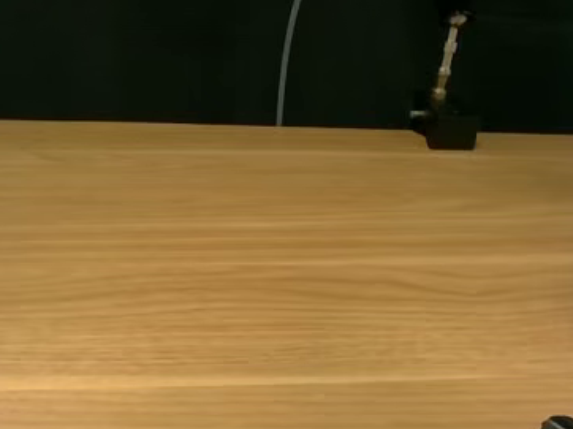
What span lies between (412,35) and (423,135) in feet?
0.449

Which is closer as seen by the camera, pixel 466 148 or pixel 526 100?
pixel 466 148

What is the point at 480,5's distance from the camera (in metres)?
0.716

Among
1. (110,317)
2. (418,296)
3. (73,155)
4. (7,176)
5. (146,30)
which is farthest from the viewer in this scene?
(146,30)

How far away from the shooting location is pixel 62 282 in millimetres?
360

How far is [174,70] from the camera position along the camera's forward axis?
2.260ft

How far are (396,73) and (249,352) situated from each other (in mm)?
480

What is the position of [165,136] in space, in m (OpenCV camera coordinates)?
(-0.113, -0.071, 0.568)

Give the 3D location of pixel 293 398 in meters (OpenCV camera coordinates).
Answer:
(0.003, 0.090, 0.303)

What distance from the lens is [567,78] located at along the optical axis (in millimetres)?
773

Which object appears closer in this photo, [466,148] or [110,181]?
[110,181]

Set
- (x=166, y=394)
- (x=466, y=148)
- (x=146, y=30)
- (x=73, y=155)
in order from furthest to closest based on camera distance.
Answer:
(x=146, y=30) → (x=466, y=148) → (x=73, y=155) → (x=166, y=394)

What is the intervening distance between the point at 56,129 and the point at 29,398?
339mm

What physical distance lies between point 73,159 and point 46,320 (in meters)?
0.212

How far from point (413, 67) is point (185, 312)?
1.568ft

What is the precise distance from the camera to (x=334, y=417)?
295mm

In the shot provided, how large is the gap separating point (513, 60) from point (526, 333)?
18.59 inches

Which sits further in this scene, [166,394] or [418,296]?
[418,296]

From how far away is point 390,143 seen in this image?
61.1cm

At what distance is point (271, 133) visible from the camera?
0.602 meters

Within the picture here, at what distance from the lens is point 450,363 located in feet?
1.111

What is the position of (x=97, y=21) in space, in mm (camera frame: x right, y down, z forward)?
(-202, -206, 650)

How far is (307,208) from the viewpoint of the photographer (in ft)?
1.568
